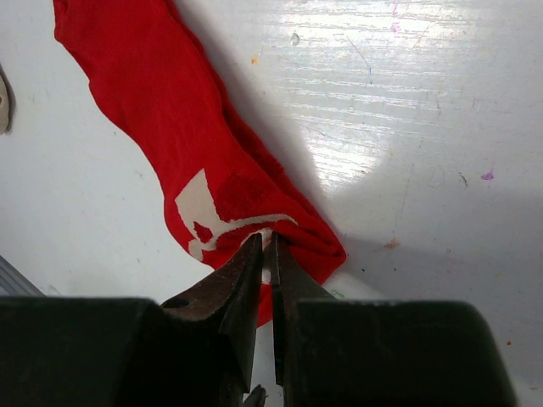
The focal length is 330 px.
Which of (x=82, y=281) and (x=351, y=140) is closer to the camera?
(x=351, y=140)

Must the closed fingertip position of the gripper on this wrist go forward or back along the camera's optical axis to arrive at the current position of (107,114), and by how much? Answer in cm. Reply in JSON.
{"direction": "forward", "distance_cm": 4.5}

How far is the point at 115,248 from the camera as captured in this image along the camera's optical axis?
276 mm

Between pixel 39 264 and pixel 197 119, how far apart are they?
407 millimetres

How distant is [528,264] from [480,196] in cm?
2.6

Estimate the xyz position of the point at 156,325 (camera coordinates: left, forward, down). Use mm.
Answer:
(15, 41, 15)

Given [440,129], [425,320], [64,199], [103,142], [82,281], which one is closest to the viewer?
[425,320]

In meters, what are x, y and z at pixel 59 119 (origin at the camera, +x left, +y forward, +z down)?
(0.173, 0.261, -0.065)

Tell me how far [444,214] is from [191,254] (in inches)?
4.90

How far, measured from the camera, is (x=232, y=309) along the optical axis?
0.270 feet

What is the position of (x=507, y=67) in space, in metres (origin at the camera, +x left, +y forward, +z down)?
(-0.064, 0.091, -0.037)

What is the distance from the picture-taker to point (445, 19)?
0.096 meters

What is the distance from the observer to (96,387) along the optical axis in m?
0.033

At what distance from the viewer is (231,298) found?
8.6cm

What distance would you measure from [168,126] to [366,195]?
0.102 m

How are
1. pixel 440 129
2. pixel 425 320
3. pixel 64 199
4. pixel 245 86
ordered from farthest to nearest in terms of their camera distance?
pixel 64 199, pixel 245 86, pixel 440 129, pixel 425 320

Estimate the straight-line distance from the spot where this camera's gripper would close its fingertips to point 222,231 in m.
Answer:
0.021

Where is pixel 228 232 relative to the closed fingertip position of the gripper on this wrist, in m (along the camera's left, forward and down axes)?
(0.017, 0.003, -0.004)

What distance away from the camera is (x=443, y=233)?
0.116 metres

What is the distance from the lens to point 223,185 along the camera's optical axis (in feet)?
0.461

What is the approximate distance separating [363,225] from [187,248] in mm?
94

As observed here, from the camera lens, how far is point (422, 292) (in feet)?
0.420

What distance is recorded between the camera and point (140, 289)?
0.898ft

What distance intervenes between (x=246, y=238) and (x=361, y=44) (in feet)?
0.302

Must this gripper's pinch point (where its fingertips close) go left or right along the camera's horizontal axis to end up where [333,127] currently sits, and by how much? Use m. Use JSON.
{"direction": "right", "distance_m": 0.026}

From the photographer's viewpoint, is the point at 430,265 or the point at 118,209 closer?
the point at 430,265

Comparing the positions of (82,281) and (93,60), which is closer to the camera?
(93,60)
